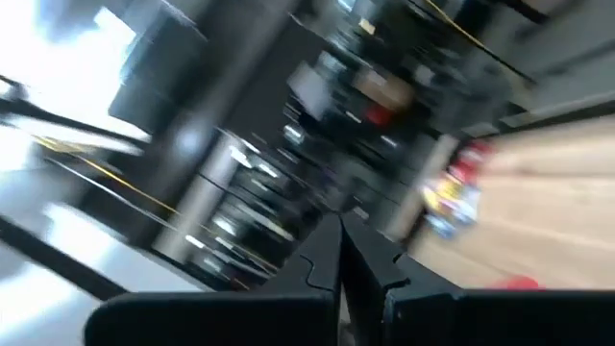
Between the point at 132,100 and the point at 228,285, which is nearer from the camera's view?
the point at 132,100

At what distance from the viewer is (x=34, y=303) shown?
261.0cm

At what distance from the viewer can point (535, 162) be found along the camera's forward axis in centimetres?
50.4

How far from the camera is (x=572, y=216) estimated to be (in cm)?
38.7

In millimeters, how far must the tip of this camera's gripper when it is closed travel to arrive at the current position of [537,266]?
408

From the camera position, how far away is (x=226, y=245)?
368.4 centimetres

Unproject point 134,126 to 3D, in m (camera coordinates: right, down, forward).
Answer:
(-1.912, -0.495, 3.290)

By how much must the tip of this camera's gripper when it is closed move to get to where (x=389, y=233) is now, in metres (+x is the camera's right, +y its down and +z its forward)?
(0.211, 0.156, 0.792)

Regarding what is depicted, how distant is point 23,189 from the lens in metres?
2.869

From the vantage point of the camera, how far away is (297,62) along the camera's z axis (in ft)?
11.622

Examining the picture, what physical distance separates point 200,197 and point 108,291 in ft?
10.353

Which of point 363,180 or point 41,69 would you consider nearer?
point 41,69

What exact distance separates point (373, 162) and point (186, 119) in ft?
7.291

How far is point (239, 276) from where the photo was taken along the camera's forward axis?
3.691 meters

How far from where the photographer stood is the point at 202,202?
12.060ft

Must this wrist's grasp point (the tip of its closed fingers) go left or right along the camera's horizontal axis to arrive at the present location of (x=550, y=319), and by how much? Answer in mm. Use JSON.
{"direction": "right", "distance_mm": 16}

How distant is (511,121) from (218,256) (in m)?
3.599

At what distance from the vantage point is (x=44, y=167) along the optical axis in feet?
9.841

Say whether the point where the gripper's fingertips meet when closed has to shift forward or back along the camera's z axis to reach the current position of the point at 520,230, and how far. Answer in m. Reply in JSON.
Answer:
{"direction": "forward", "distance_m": 0.344}

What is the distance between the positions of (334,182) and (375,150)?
1.971 feet

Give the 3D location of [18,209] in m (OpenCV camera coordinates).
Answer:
(-2.770, 0.341, 2.889)

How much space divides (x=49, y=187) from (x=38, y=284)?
0.964 meters

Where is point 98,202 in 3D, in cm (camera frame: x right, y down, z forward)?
(-250.7, 34.5, 359.2)

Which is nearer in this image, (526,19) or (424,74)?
(424,74)

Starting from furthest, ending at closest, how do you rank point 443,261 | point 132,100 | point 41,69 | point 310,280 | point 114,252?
point 114,252 > point 132,100 > point 41,69 > point 443,261 > point 310,280

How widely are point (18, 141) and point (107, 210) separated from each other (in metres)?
1.160

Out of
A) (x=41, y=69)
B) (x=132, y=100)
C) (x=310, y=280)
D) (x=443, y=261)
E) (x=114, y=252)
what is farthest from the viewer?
(x=114, y=252)
